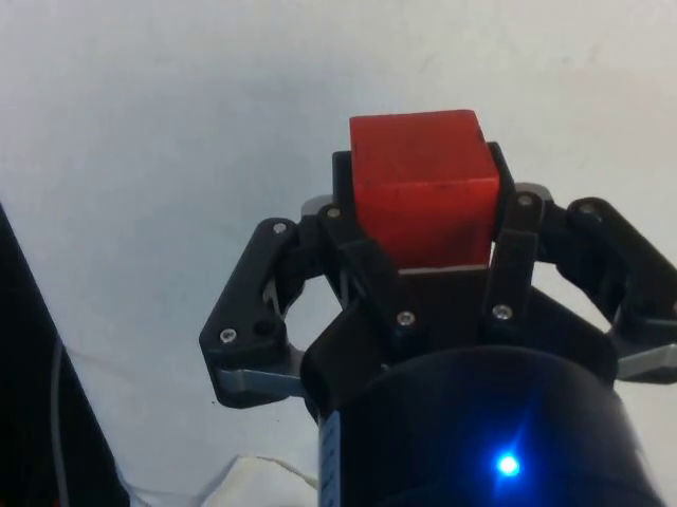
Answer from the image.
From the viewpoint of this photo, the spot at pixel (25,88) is 418 mm away.
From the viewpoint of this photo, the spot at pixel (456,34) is 384 mm away.
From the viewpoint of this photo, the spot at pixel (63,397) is 613 mm away.
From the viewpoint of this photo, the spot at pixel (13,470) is 855 mm away.
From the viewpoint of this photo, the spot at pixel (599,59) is 390 mm away.
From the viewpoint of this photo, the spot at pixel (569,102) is 409 mm away.
